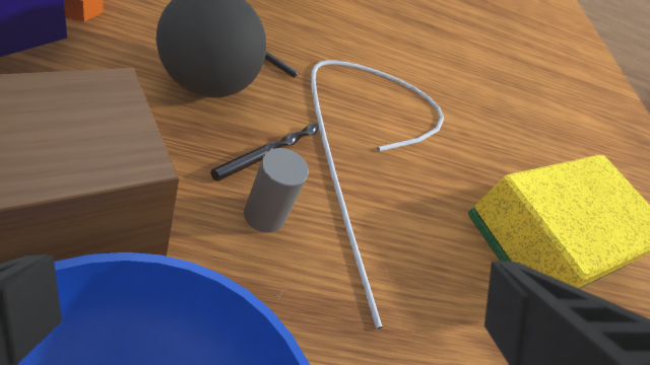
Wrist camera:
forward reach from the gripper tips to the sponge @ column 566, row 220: 13 centimetres
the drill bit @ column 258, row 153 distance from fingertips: 14 centimetres
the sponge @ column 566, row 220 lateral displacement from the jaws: right 14 centimetres
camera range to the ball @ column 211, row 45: 22 centimetres
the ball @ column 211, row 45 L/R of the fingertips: left
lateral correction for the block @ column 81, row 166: left
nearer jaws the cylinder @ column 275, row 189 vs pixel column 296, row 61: the cylinder @ column 275, row 189
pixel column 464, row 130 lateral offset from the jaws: right 11 centimetres
